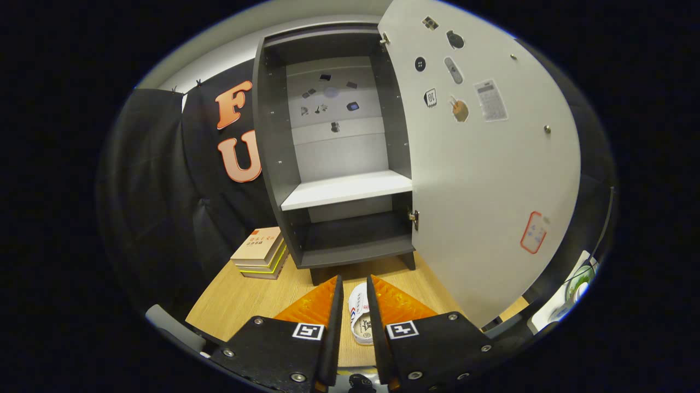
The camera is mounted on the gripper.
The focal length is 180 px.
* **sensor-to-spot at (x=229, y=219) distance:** 841mm
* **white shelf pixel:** (x=346, y=189)
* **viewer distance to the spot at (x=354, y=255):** 463mm
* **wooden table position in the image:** (x=235, y=299)
